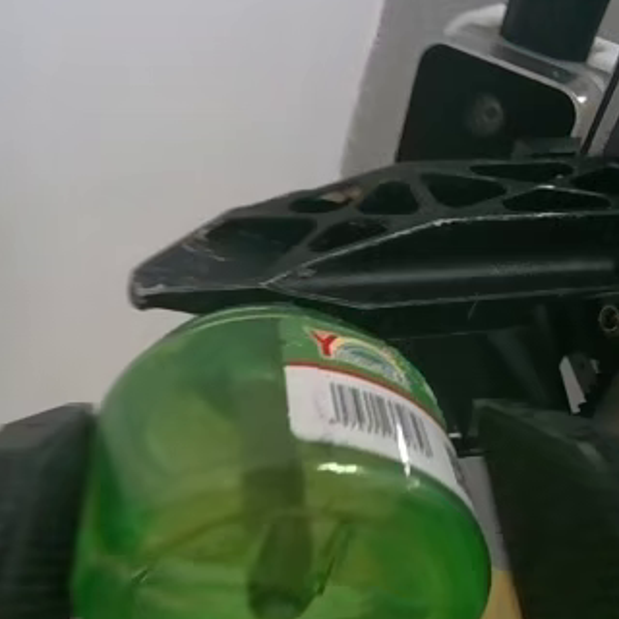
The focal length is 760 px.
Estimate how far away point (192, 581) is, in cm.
8.5
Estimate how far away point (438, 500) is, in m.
0.083
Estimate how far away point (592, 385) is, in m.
0.124
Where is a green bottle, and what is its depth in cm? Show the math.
Position in the image: (283, 548)
Endpoints: (86, 507), (471, 507)
Span in pixels = 471 - 86 = 385 px
Physical span ~ 4.3 cm
Distance = focal length * physical span / span in pixels = 760 * 4.3 / 385 = 8.5 cm
